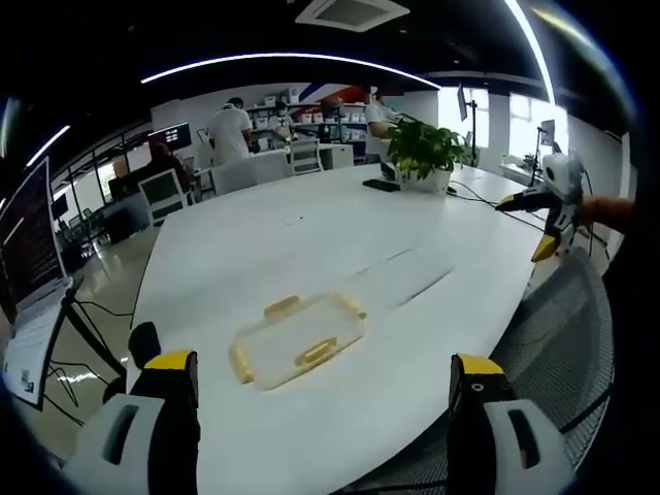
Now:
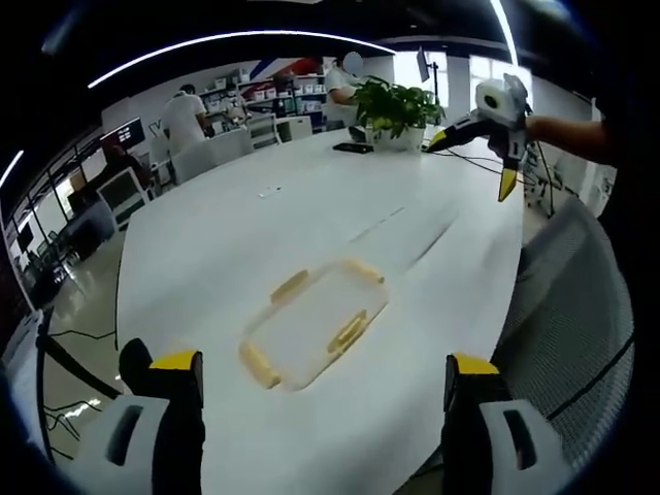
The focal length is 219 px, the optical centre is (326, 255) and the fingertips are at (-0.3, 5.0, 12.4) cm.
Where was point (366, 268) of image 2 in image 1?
[351, 303]
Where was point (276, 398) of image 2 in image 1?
[247, 393]
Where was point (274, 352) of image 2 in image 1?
[254, 356]
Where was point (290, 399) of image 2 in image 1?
[258, 396]
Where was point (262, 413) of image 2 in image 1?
[232, 401]
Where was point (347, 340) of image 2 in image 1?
[314, 359]
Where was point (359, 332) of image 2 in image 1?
[328, 355]
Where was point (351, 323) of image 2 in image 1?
[318, 346]
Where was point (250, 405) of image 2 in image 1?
[224, 393]
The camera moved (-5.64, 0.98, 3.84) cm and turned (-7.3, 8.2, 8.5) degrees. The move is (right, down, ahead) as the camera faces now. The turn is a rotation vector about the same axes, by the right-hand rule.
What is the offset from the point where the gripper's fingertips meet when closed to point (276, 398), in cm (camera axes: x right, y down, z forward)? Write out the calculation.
Match in image 1: (247, 393)
Lens distortion: too large to triangulate
Estimated depth ≈ 18.7 cm
Right of the camera ≈ -5.1 cm
Down from the camera ≈ 14.9 cm
Offset = (right, down, depth) - fingertips = (-5.1, 14.9, 18.7) - (-0.3, 5.0, 12.4) = (-4.8, 9.9, 6.3) cm
Would closing now pinch that exact spot? no
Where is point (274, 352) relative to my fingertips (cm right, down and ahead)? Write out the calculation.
Match in image 1: (254, 356)
Lens distortion: noticeable, but triangulation still works here
With the camera's turn undone = (254, 356) rotated by (7.3, -8.2, -8.5) degrees = (236, 340)
Shift in x = 236 - 274 = -38 px
Pixels from centre = 236 - 326 = -90 px
Depth = (focal length · move right - pixels from centre · move ahead) / shift = (219 · (-5.64) - (-90) · 3.84) / (-38) = (-1235.16 - (-345.6)) / (-38) = -889.56 / (-38) = 23.4 cm
Right of the camera ≈ -6.1 cm
Down from the camera ≈ 11.4 cm
Offset = (right, down, depth) - fingertips = (-6.1, 11.4, 23.4) - (-0.3, 5.0, 12.4) = (-5.8, 6.4, 11.0) cm
Would closing now pinch that exact spot? no
